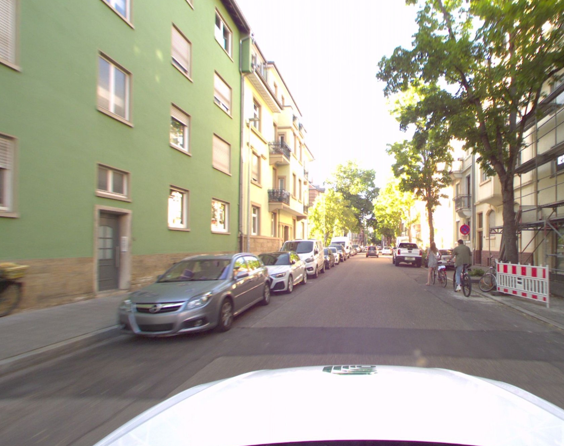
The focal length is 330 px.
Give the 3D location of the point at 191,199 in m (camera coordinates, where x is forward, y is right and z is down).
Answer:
(14.21, -3.47, -0.91)

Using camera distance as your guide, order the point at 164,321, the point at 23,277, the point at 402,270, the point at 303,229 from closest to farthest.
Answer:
the point at 164,321
the point at 23,277
the point at 402,270
the point at 303,229

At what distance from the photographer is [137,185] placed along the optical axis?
11398 mm

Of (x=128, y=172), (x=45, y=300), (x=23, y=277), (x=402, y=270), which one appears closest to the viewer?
(x=23, y=277)

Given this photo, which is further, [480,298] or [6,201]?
[480,298]

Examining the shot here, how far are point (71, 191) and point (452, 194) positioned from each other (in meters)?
28.7

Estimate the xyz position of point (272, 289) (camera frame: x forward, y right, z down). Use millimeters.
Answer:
(9732, -223, 1935)

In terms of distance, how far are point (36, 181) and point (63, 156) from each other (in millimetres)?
969

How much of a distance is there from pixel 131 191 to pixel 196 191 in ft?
12.5

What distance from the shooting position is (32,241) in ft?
27.0

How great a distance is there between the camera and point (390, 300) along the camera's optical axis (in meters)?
8.57

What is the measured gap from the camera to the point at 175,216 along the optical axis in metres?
13.9

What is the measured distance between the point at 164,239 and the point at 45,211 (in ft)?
13.9

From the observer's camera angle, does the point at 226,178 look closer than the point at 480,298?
No

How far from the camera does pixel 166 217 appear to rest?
1267 cm

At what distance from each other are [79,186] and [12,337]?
420 cm

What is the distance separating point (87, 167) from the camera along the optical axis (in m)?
9.57

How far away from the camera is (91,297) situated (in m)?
9.46

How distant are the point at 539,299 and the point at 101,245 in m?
12.1

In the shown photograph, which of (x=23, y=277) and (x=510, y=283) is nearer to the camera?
(x=23, y=277)

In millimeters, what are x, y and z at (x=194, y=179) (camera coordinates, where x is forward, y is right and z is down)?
(14447, -3421, -1729)

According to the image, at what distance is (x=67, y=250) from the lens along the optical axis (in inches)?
352

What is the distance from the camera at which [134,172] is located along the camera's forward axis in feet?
36.6
